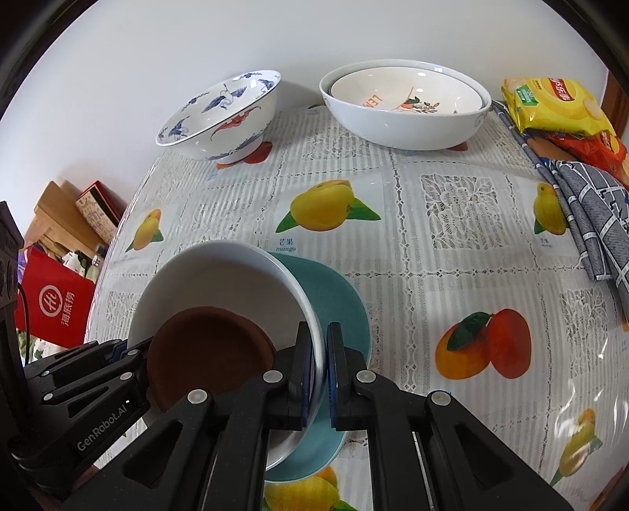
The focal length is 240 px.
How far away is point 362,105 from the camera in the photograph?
0.26 meters

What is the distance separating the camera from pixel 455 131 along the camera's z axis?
0.554ft

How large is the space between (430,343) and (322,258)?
4.10 inches

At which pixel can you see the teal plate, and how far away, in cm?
[342, 298], 12.7 cm

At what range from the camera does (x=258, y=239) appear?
21.0 centimetres

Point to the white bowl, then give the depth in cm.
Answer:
(220, 275), 13.4 cm

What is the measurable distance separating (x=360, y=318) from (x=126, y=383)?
0.12 m

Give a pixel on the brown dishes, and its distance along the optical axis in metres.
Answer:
(208, 353), 0.114 metres

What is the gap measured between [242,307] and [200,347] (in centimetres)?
3.6

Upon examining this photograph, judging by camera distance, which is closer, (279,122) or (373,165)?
(373,165)

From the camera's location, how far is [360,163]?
0.763ft

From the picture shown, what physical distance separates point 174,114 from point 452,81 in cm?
39.0

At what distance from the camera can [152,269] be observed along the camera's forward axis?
0.756 feet

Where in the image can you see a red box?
(54, 307)

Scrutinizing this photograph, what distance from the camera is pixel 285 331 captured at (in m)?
0.13

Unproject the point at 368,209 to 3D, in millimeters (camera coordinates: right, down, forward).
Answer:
(41, -49, 199)

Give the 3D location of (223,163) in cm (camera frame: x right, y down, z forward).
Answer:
(-13.0, -14.0, 28.7)

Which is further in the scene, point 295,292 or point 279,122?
point 279,122

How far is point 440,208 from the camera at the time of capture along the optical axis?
0.620ft

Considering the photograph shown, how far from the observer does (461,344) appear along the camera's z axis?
14.1 centimetres

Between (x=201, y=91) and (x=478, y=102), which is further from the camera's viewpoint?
(x=201, y=91)
